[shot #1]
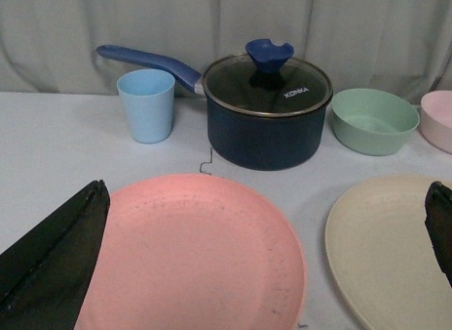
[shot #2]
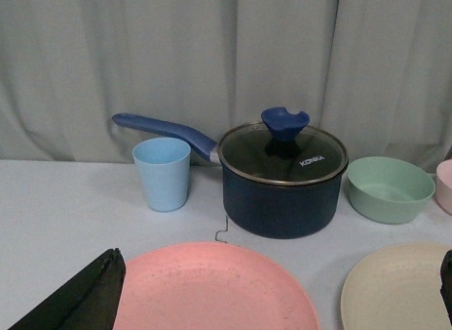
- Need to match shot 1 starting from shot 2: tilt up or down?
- Down
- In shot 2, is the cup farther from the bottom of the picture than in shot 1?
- No
